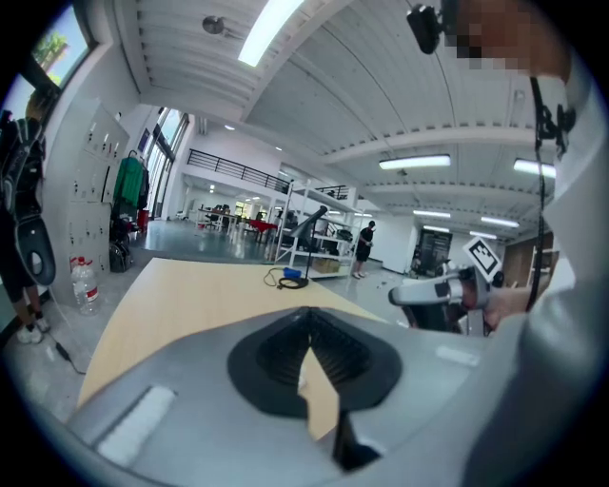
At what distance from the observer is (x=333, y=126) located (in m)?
1.975

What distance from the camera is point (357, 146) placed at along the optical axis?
2281 mm

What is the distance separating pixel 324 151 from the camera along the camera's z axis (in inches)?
110.13

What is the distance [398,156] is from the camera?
7.163 ft

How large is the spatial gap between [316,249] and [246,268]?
224.8cm

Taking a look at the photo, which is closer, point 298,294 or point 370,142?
point 298,294

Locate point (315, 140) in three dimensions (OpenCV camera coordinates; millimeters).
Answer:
(138, -1862, 2451)

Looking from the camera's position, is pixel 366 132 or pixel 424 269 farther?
pixel 424 269

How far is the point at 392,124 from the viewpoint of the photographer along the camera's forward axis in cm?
153.9

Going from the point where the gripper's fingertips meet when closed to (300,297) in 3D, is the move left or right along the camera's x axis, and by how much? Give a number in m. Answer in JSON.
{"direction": "left", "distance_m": 0.049}

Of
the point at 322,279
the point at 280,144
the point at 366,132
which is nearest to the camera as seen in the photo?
the point at 366,132

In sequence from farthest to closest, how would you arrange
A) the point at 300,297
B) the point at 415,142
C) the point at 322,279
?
the point at 322,279 > the point at 415,142 > the point at 300,297

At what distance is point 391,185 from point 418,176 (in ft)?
2.875

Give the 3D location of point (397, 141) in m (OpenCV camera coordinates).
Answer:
(1.334, -1.437, 1.705)

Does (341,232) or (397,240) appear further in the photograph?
(397,240)

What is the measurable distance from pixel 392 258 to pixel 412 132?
5176 mm

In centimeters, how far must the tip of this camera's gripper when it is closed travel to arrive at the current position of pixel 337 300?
70.6

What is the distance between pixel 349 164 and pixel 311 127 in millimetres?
1345

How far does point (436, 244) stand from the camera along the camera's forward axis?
15.971ft

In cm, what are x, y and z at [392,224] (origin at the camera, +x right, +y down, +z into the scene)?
(356.9, -50.4, 555.3)

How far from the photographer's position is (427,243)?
5.127 meters

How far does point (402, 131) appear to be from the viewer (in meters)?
1.606

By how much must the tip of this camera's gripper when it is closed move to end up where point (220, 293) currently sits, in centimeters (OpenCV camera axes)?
(-38.6, 19.1, 42.5)

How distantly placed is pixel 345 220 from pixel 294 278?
131.44 inches

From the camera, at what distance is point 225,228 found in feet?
16.855

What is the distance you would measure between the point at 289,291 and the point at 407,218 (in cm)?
616.1

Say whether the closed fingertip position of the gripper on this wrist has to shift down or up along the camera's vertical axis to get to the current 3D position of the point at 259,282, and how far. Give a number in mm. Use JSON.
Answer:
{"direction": "down", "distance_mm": 201}
